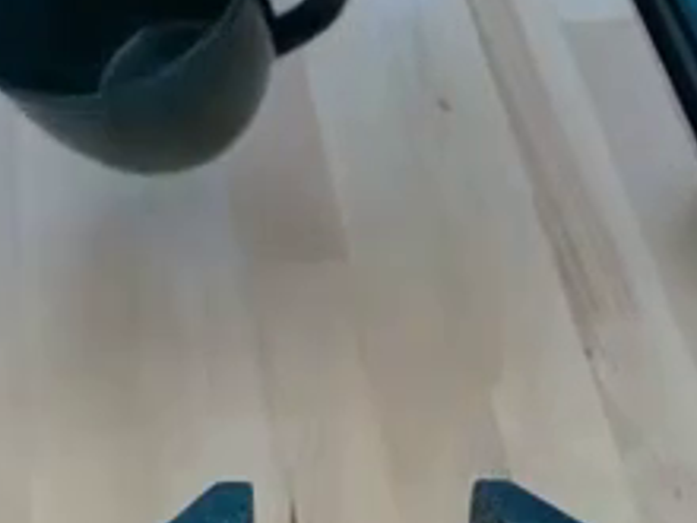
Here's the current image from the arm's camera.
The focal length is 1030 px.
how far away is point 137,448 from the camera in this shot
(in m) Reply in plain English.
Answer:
From the viewpoint of this photo, point 137,448 is 0.395 m away.
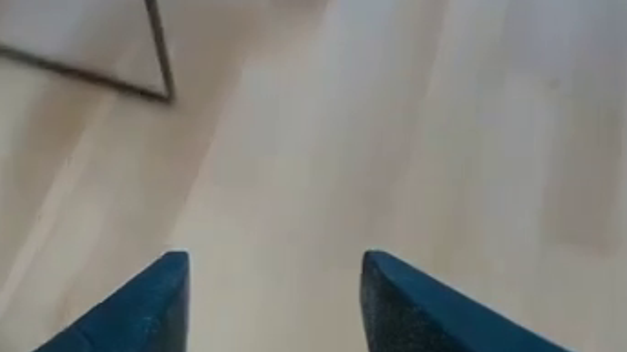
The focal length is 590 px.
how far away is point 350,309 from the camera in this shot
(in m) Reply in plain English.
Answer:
From the viewpoint of this photo, point 350,309 is 0.389 m away.
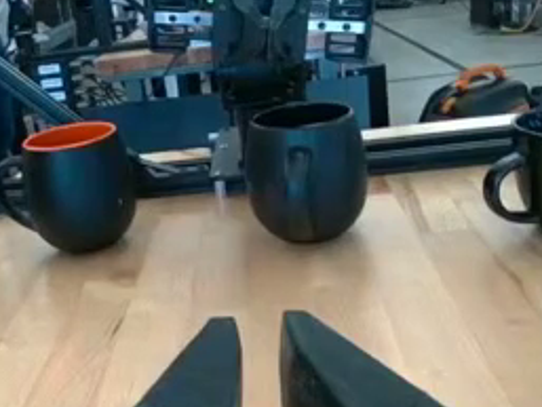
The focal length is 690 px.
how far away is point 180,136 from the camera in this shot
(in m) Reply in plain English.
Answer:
From the viewpoint of this photo, point 180,136 is 1.934 m away.
